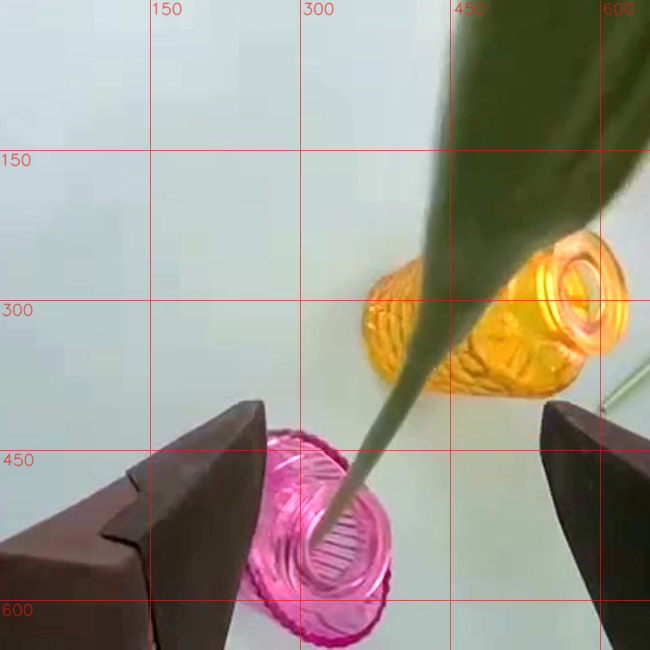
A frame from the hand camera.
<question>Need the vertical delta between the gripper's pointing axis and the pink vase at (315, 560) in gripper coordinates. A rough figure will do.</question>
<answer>Down by 7 centimetres</answer>
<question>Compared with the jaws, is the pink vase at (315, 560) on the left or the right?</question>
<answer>Left</answer>
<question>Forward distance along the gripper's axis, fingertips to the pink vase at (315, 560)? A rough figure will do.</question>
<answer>4 centimetres</answer>
